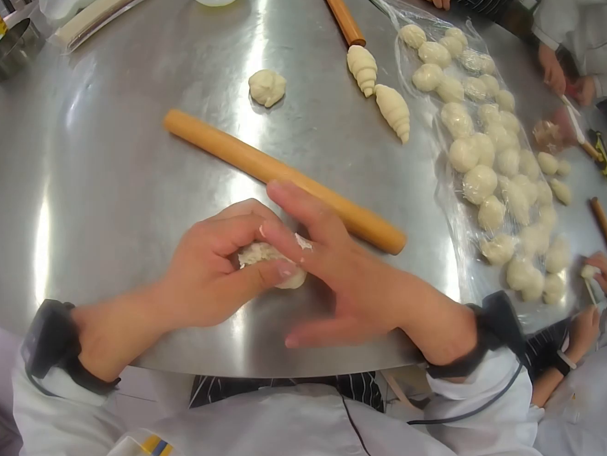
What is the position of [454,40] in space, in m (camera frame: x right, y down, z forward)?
(0.278, -0.346, 0.377)

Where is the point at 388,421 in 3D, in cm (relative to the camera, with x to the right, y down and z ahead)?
(9.5, 21.4, 24.8)

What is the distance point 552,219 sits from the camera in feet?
1.120

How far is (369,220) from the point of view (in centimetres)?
27.9

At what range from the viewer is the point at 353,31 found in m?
0.343

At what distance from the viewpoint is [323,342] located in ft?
0.703

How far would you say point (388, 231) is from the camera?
0.925ft

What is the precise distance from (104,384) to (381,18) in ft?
2.139

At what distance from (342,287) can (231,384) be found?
0.342 meters

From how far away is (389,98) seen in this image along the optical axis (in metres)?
0.327

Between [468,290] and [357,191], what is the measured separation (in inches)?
8.09

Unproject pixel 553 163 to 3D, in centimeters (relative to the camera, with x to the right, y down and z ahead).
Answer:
(50.0, -13.1, 38.3)

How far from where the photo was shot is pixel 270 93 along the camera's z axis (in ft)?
0.985

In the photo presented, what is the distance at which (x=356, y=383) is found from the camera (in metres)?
0.432

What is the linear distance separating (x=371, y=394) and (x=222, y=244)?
42.6 centimetres

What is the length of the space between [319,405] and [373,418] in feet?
0.217

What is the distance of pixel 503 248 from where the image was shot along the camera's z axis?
1.031ft

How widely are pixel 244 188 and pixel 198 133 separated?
0.081 metres
